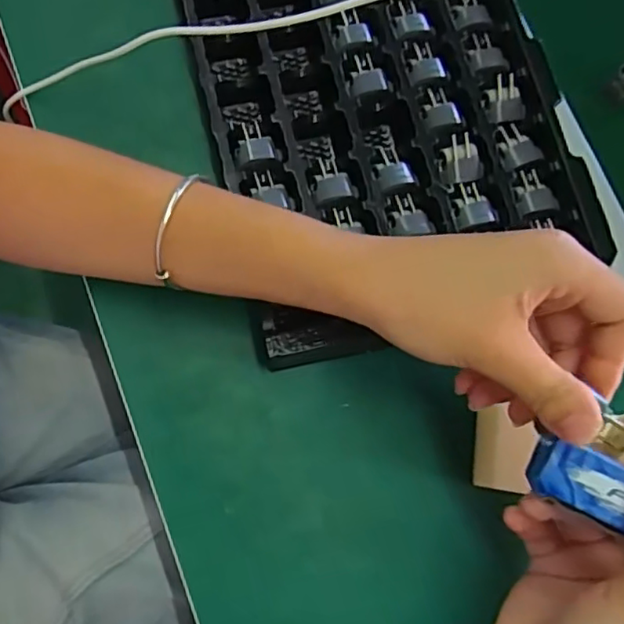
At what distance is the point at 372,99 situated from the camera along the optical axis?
37.5cm

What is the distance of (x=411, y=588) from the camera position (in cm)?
31.8

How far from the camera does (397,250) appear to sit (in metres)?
0.27

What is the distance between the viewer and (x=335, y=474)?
0.34 meters

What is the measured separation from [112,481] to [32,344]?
132 millimetres

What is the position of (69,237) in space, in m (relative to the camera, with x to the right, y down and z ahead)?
(-0.122, -0.037, 0.280)

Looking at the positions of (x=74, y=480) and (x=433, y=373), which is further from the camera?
(x=74, y=480)

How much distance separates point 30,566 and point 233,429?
0.618 ft

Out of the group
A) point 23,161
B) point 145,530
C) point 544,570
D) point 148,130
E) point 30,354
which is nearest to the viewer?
point 23,161

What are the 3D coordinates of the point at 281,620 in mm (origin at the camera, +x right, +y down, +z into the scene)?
(-18, 163, 315)

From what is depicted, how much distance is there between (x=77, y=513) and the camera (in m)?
0.40

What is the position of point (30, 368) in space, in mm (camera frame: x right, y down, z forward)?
(-225, 45, 440)

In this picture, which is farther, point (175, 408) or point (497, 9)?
point (497, 9)

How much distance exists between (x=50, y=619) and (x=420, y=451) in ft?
0.91

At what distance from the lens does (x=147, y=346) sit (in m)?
0.33

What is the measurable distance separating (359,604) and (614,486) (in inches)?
5.44

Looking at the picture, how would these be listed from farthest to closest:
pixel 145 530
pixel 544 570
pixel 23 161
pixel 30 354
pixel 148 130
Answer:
pixel 30 354 → pixel 145 530 → pixel 148 130 → pixel 544 570 → pixel 23 161

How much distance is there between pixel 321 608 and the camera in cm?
31.7

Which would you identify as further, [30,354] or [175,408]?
[30,354]

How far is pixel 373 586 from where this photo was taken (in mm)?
320

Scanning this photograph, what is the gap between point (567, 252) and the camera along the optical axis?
0.26 metres

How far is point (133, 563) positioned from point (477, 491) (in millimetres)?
229

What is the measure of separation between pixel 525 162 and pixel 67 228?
0.903 feet
